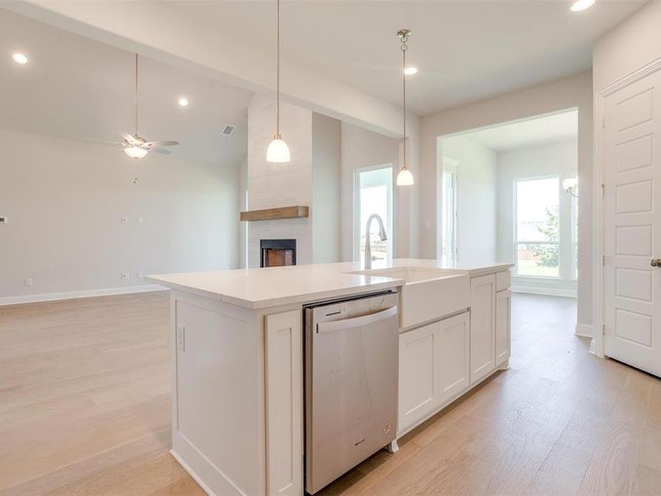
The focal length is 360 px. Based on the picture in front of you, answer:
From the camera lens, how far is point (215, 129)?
23.7 feet

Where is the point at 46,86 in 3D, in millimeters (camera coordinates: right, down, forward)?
(-4140, -2353, 5191)

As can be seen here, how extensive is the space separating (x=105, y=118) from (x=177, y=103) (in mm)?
1302

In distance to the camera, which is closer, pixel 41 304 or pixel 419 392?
pixel 419 392

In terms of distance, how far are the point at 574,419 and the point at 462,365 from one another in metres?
0.69

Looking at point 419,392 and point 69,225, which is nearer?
point 419,392

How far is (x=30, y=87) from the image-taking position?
5.14 metres

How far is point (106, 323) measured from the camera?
15.5 feet

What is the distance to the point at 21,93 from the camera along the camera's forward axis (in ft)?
17.1

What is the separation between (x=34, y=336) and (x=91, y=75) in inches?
143

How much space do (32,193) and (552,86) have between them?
798 centimetres

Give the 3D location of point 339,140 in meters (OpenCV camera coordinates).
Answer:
(0.15, -1.87, 6.33)

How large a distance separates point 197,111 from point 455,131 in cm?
446

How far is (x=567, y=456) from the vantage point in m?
1.87

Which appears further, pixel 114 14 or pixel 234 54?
pixel 234 54

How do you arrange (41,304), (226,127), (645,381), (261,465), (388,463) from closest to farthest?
(261,465) → (388,463) → (645,381) → (41,304) → (226,127)

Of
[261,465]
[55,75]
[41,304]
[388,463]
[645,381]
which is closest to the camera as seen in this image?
[261,465]

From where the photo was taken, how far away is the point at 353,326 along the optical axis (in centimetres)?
158

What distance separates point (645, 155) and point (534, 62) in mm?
1510

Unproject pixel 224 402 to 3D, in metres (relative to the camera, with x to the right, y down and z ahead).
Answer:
(-0.44, 0.64, 1.50)

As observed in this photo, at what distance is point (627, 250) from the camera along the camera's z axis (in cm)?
312

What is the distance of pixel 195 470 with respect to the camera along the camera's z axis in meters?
1.70

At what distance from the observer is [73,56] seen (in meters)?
4.70
